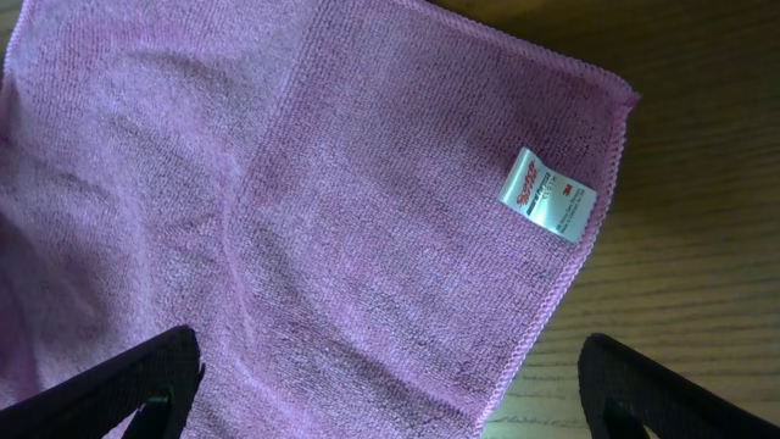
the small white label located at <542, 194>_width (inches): 0.8
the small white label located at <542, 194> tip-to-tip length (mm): 33
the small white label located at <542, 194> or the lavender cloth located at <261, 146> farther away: lavender cloth
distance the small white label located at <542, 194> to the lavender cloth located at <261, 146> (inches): 4.8
